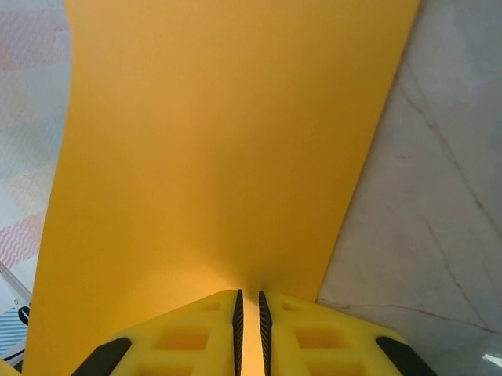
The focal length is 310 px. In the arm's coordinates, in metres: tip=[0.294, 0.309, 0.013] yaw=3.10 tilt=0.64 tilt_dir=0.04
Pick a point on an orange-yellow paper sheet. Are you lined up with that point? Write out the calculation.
Orange-yellow paper sheet: pixel (223, 115)
Where the gripper would land if it went straight down: (252, 305)
Offset right in the picture ~ -0.008 m
Offset up in the picture ~ 0.057 m
Picture right, in the arm's axes = (cos(yaw), sin(yaw)) = (cos(3.10), sin(3.10)) = (-0.999, 0.042)
Picture up, in the arm's axes = (-sin(yaw), cos(yaw)) = (-0.042, -0.999)
Move = offset right * picture right + offset up * picture up = -0.008 * (-0.999, 0.042) + 0.057 * (-0.042, -0.999) = (0.006, -0.057) m
Target = tip + move = (0.294, 0.309) + (0.006, -0.057) = (0.300, 0.252) m
Length of the move = sqrt(0.006**2 + (-0.057)**2) = 0.057 m
Lined up (within 0.02 m)? 0.057 >= 0.02, so no
